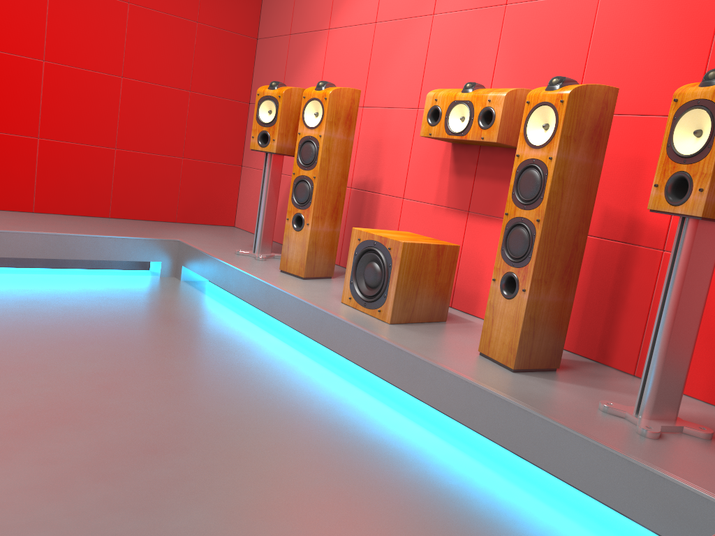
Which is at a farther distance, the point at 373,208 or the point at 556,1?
the point at 373,208

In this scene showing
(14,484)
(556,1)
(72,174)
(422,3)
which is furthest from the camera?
(72,174)

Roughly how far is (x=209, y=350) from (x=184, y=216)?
7.75 ft

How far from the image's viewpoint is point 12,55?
3924mm

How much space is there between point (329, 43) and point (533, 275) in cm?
258

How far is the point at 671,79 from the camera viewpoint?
2335mm

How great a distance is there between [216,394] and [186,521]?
80 centimetres

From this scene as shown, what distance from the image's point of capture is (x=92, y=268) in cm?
392

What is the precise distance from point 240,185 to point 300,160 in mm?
1850

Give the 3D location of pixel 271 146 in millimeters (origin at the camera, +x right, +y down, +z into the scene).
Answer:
(-501, -710, 3627)

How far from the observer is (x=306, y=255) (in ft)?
10.8

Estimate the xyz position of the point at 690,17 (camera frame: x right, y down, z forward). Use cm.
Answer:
(123, -92, 229)

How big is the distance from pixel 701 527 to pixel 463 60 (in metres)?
2.40

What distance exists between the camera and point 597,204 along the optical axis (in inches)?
101

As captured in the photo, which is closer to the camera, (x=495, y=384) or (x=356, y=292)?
(x=495, y=384)

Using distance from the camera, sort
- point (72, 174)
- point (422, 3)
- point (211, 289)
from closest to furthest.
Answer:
point (422, 3), point (211, 289), point (72, 174)

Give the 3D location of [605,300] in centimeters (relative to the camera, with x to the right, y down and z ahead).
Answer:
(101, 13, 253)

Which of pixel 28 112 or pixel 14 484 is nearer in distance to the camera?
pixel 14 484

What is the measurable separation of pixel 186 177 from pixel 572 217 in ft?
11.0

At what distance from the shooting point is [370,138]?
3.74 m

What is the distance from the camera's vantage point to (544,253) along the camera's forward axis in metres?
2.16

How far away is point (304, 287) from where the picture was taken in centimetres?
314

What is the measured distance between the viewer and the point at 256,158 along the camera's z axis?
191 inches
